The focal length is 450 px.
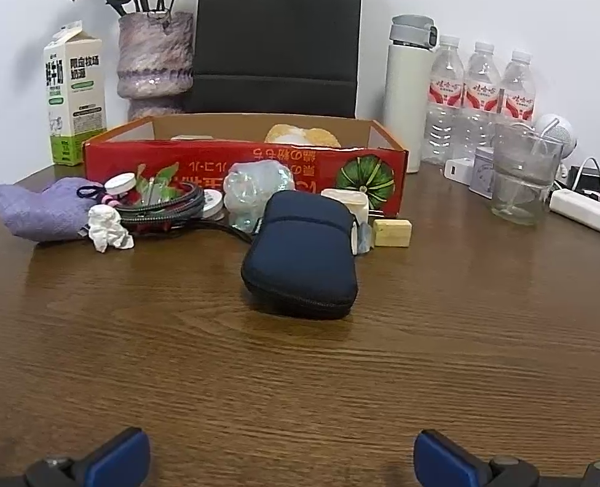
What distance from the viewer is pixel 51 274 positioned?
1.033 feet

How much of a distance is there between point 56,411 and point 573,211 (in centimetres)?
61.3

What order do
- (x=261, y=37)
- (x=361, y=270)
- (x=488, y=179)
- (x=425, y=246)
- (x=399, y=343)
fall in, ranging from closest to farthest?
1. (x=399, y=343)
2. (x=361, y=270)
3. (x=425, y=246)
4. (x=488, y=179)
5. (x=261, y=37)

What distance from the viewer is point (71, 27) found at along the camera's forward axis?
0.588m

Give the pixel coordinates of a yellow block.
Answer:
(390, 232)

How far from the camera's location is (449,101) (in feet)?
2.268

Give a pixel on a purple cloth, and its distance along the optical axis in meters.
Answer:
(40,211), 0.341 meters

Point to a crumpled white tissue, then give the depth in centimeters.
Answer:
[110,229], 34.8 centimeters

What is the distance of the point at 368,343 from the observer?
0.835ft

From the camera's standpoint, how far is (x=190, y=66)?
702mm

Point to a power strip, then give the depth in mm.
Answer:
(597, 217), 514 mm

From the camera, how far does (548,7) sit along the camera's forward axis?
63.8cm

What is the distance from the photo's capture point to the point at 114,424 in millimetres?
184

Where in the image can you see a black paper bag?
(278, 34)

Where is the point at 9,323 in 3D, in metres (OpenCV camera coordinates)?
(-0.189, 0.044, 0.251)

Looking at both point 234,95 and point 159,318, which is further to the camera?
point 234,95

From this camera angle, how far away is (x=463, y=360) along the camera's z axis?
0.799 feet

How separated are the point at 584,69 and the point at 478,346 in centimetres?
69.3

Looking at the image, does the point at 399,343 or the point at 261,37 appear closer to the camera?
the point at 399,343

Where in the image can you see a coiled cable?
[164, 208]

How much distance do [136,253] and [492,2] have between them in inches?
27.39

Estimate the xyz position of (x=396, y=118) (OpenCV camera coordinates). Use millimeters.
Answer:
(135, -181, 626)

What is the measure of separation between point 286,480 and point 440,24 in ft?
2.445
